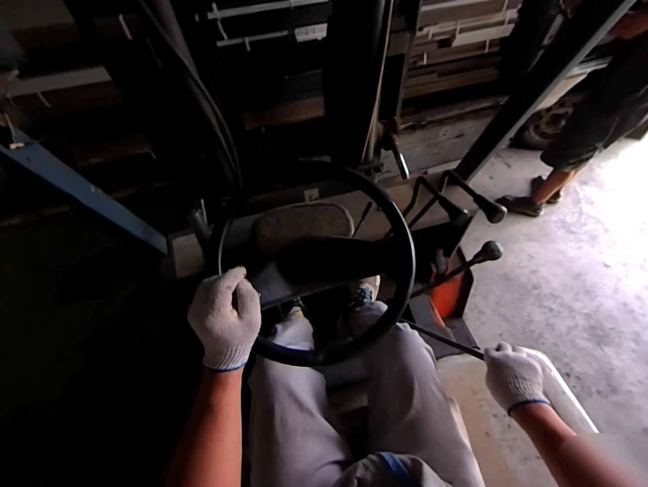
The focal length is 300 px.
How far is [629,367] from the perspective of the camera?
5.120 feet

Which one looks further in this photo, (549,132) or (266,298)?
(549,132)

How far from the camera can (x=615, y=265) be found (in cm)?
188.9

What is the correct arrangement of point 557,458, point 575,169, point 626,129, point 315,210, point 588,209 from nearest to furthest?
point 557,458 < point 315,210 < point 626,129 < point 575,169 < point 588,209

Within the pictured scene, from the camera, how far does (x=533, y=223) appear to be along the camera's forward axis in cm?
212.9

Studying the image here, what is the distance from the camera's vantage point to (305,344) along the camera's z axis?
846 millimetres

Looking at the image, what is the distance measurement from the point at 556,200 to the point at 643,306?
84.9 centimetres

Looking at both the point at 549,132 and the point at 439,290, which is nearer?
the point at 439,290

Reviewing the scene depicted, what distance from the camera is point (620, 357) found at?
5.236 ft

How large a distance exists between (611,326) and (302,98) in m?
2.13

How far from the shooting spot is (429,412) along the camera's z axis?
55.9 centimetres

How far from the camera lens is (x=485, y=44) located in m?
1.58

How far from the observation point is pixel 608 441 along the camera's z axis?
4.620 feet

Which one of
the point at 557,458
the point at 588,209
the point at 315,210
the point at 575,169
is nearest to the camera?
the point at 557,458

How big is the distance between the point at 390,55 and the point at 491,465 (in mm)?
1407

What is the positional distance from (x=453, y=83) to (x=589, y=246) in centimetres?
138.8

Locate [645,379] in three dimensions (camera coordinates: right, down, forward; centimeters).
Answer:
(164.0, 69.3, 152.5)

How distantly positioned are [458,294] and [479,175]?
4.872 feet

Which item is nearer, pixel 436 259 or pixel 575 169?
pixel 436 259

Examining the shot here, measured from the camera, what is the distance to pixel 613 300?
1756 mm

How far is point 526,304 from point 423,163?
108.2 centimetres

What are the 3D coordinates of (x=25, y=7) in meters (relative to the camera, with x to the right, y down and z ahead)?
(-1.259, -0.994, 1.261)

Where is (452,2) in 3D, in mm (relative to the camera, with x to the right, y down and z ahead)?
(596, -1113, 1382)
